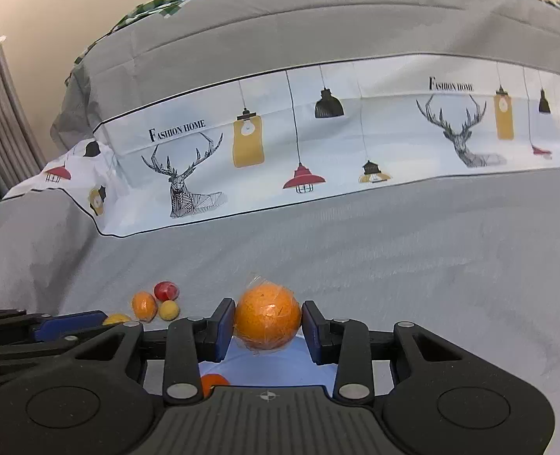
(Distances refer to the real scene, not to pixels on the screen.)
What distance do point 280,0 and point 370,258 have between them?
527 mm

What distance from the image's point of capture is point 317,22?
48.0 centimetres

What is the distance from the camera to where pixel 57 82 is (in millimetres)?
660

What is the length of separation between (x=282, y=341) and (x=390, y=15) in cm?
63.8

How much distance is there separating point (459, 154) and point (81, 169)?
82.5 cm

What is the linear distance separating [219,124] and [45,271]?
17.44 inches

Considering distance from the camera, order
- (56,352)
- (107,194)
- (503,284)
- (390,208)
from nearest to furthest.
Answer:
(56,352)
(503,284)
(390,208)
(107,194)

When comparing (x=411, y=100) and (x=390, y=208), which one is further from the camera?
(x=411, y=100)

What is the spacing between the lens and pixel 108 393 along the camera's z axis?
48mm

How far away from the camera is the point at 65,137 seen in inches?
26.43

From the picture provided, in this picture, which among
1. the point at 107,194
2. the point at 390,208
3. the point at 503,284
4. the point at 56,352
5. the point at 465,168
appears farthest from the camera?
the point at 107,194

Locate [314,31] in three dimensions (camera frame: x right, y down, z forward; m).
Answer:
(0.073, -0.395, 0.489)

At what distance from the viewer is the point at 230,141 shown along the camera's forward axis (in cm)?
57.3

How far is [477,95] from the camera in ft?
1.654

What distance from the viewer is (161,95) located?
0.544m

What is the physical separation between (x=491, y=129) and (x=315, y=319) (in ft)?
2.277

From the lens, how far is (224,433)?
4.3 centimetres

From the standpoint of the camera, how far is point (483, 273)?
31.1 centimetres

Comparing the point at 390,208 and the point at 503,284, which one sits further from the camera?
the point at 390,208

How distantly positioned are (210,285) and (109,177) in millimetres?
408

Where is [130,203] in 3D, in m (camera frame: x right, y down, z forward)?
(-0.346, -0.058, 0.615)

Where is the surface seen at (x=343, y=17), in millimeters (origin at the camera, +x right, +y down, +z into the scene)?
(132, -427, 470)

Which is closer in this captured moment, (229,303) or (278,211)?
(229,303)
